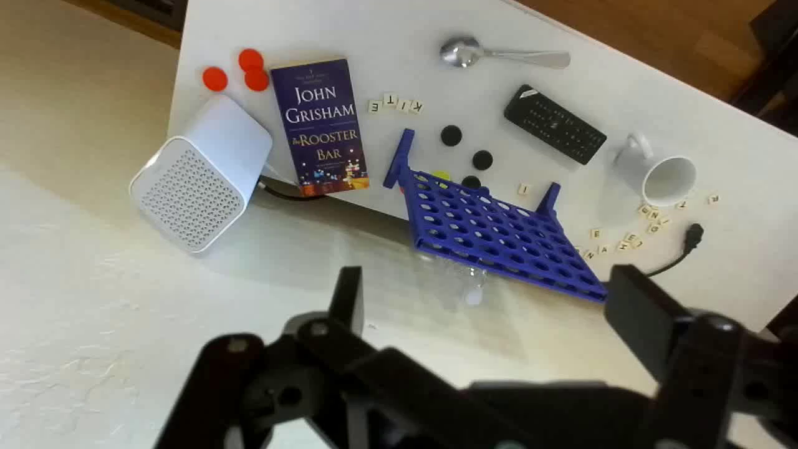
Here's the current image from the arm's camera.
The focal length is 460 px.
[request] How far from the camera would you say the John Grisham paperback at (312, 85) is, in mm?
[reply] 622 mm
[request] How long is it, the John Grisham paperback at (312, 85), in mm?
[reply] 190 mm
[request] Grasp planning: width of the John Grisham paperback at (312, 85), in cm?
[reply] 10.3 cm
